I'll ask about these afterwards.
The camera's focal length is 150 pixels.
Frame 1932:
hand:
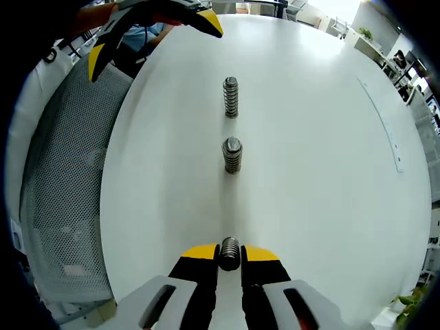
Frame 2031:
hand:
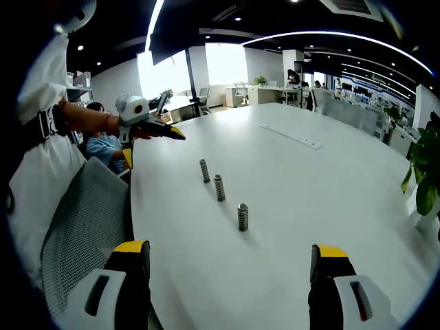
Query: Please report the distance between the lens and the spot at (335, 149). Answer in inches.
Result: 16.6 in.
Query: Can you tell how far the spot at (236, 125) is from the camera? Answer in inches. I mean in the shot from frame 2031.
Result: 26.3 in.
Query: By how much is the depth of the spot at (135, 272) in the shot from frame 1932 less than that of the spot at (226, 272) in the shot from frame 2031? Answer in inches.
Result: 1.7 in.
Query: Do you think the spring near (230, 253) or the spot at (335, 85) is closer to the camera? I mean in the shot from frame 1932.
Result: The spring near (230, 253).
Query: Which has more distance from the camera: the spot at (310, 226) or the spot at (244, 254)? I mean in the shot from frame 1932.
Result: The spot at (310, 226).
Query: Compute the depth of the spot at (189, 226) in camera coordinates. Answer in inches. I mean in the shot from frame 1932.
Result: 5.8 in.
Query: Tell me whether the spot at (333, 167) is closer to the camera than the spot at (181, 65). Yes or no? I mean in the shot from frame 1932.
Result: Yes.
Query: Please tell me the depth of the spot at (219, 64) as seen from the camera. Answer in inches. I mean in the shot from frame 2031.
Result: 148.2 in.
